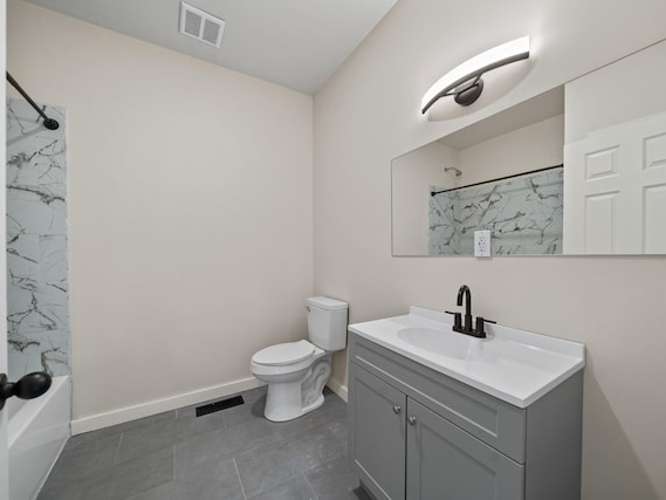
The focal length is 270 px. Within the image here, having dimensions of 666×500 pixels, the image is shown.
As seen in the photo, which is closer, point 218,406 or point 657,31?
point 657,31

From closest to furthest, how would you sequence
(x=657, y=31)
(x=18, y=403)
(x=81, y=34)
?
1. (x=657, y=31)
2. (x=18, y=403)
3. (x=81, y=34)

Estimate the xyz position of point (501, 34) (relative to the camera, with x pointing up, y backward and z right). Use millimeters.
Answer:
(930, -1159, 730)

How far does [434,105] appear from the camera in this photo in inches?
57.4

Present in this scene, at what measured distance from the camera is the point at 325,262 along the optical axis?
243 centimetres

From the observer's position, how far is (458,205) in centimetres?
140

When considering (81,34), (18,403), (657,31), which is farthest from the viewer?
(81,34)

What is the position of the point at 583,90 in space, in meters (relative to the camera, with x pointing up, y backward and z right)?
(0.56, -0.94, 0.88)

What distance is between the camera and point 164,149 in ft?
6.64

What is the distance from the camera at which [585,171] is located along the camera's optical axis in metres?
0.94

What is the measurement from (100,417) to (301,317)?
153cm

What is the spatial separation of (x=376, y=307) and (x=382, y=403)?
2.46ft

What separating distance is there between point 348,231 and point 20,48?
2324mm

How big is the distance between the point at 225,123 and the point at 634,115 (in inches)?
93.8

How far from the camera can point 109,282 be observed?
1.87 metres

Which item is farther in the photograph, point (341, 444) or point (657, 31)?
point (341, 444)

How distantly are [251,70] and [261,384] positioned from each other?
265 cm

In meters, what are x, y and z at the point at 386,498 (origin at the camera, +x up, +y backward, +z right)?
(-1.04, -1.13, 0.23)

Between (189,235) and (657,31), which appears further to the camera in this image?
(189,235)

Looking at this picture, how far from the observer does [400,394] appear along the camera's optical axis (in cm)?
107

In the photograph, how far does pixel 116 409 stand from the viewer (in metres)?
1.88

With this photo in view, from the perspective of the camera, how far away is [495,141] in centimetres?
123

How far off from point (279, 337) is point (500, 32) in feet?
8.14
